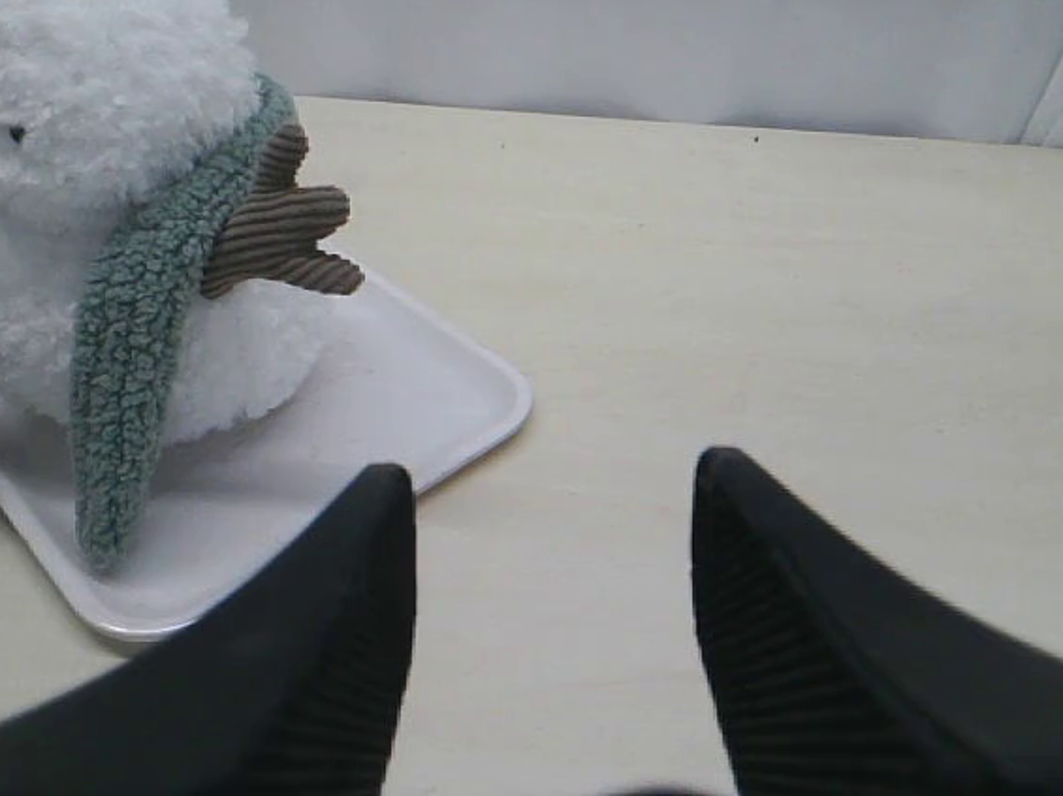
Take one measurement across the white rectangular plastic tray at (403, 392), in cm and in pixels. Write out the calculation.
Real size ≈ 20.6 cm
Edges: (9, 517), (529, 392)
Size in pixels = sqrt((529 - 9)^2 + (517 - 392)^2) = 535 px
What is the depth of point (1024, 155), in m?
0.690
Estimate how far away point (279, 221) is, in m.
0.302
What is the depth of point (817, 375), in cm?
45.1
